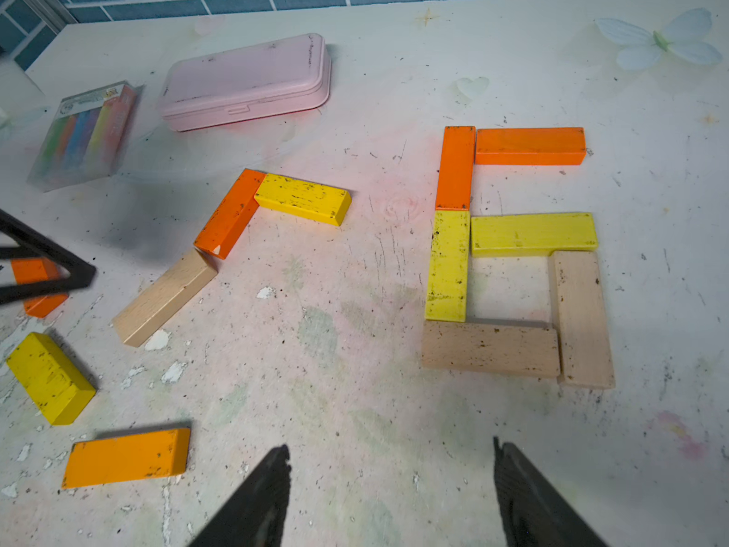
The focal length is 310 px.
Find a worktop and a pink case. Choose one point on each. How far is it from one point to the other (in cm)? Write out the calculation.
Worktop: pixel (368, 376), depth ≈ 23.2 cm
Pink case: pixel (246, 81), depth ≈ 34.6 cm
Offset in the image plane ≈ 30.8 cm
Depth offset = 34.6 − 23.2 = 11.4 cm
Distance = √(offset in the image plane² + depth offset²) = √(30.8² + 11.4²) = 32.8 cm
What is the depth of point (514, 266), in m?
0.25
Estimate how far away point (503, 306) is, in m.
0.24
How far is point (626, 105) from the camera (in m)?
0.29
